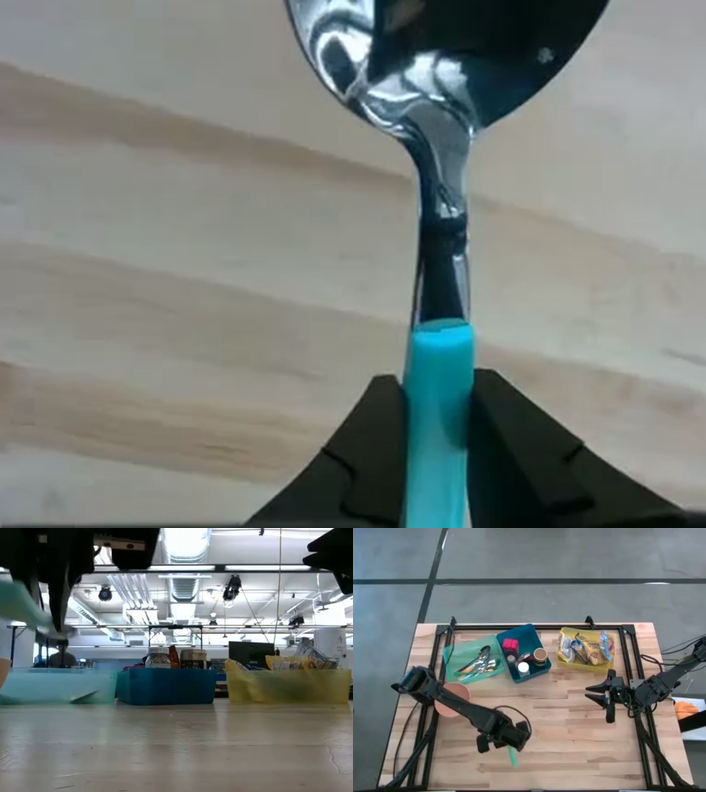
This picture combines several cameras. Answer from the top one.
planar fingertip move to the spoon at (x=439, y=234): 0.0 centimetres right, 3.3 centimetres up
the spoon at (x=439, y=234) depth estimate: 9.1 centimetres
